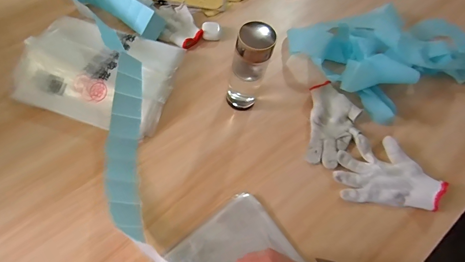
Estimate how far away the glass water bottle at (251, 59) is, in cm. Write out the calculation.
Edge pixels: (263, 22), (234, 108)
Actual size: about 17.4 cm
Apparent size = sqrt((263 - 234)^2 + (108 - 22)^2) = 91 px
Focal length: about 290 px
Depth = focal length * actual size / apparent size = 290 * 17.4 / 91 = 55.5 cm
